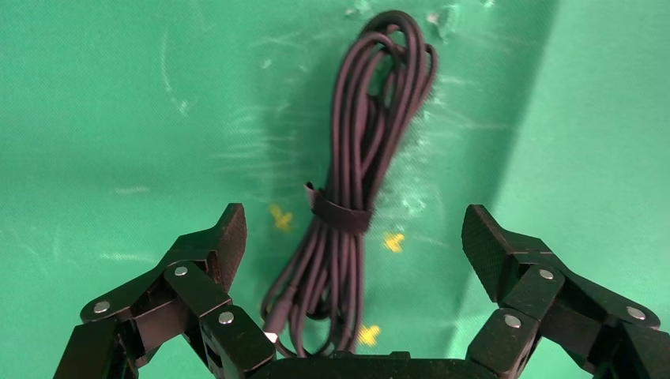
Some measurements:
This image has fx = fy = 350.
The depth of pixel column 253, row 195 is 19.6 centimeters.
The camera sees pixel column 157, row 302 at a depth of 9.9 centimeters.
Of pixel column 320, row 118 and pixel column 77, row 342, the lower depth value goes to pixel column 77, row 342.
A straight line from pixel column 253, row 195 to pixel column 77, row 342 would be 12.3 centimeters long.
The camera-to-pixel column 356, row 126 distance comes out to 16.6 centimeters.
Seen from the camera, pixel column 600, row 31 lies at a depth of 17.8 centimeters.
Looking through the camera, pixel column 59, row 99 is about 18.3 centimeters away.
